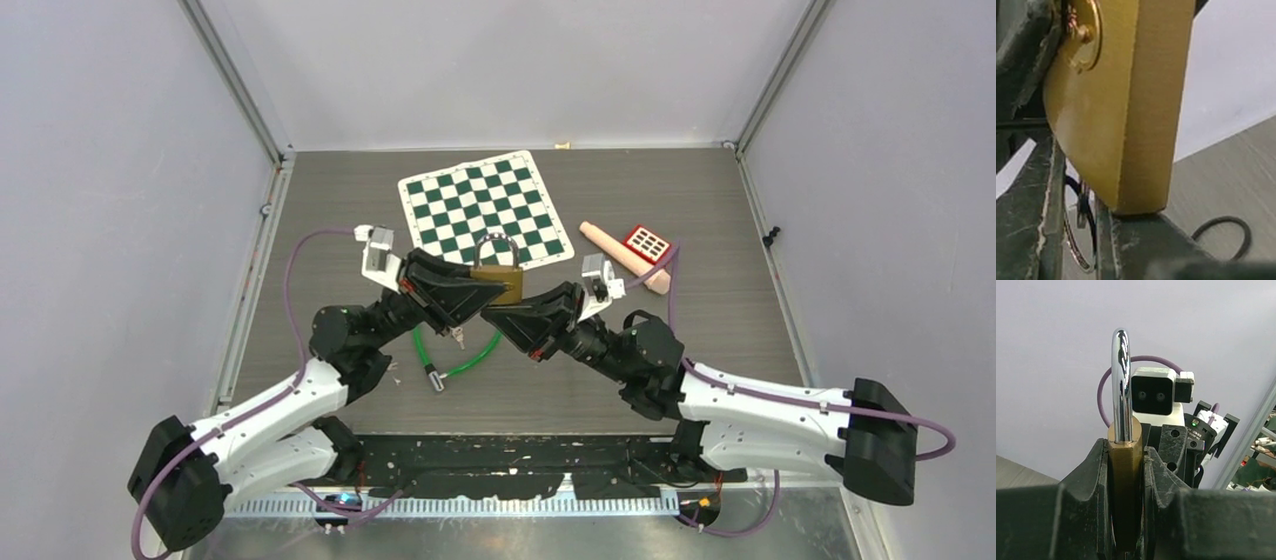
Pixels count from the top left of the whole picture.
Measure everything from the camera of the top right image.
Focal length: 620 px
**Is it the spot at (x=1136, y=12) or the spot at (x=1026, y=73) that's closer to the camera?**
spot at (x=1136, y=12)

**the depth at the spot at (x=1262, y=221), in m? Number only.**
0.623

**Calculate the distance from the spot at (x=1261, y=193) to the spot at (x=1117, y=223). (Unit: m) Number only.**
0.574

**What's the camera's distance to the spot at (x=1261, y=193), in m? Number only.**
0.655

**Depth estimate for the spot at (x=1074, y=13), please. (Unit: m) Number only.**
0.105

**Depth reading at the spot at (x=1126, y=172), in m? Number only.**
0.095

